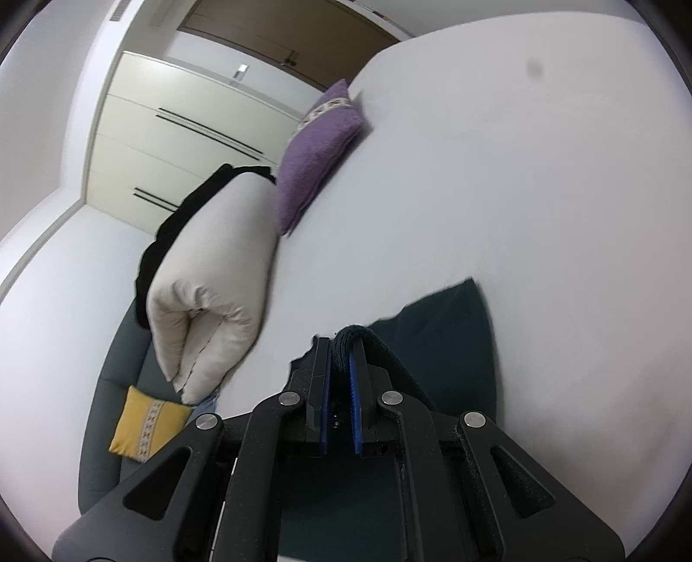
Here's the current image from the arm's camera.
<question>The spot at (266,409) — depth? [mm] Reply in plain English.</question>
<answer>Maybe 73 mm.</answer>
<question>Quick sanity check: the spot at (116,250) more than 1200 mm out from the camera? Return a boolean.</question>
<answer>true</answer>
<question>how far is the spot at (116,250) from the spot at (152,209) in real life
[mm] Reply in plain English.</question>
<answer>Best guess: 547 mm.</answer>
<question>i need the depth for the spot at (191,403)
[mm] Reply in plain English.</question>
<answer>955 mm from the camera.</answer>
